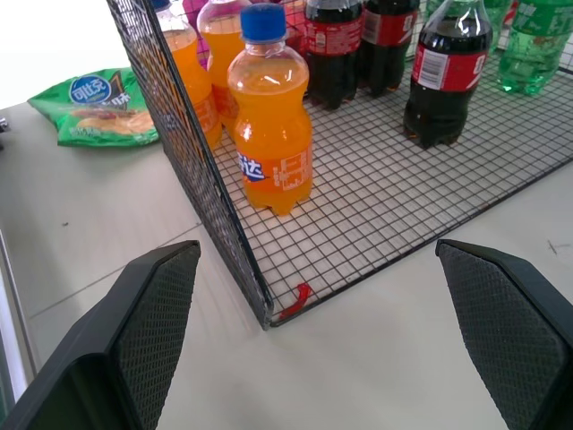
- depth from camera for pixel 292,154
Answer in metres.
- Around 0.280 metres.
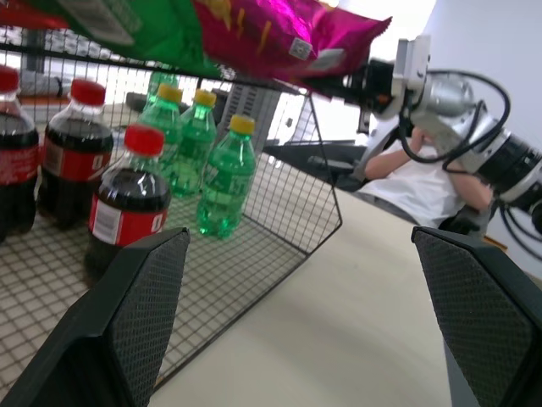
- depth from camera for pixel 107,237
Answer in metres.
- Around 0.276 metres.
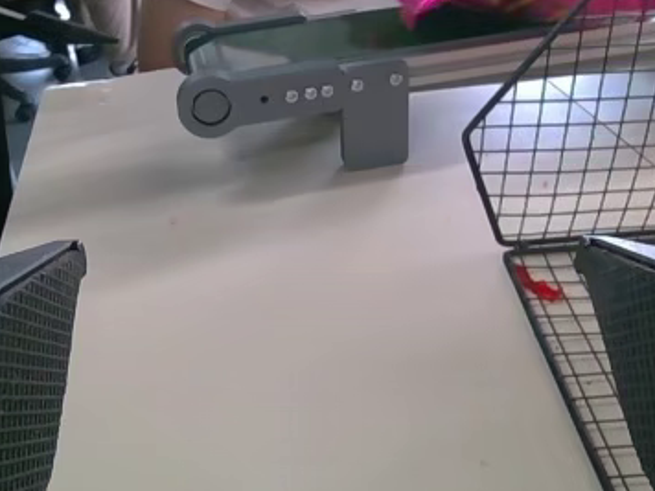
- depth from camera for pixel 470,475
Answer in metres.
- Around 0.267 metres.
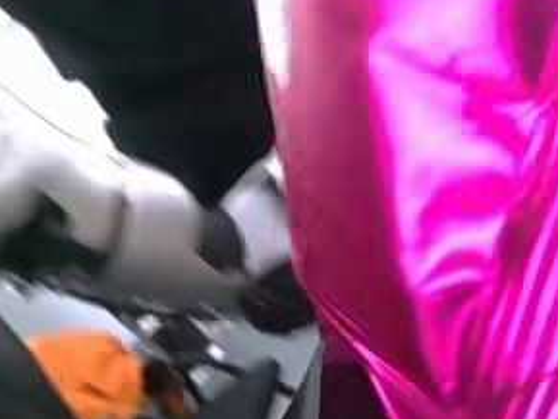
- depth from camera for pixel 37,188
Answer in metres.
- Around 0.300 metres.
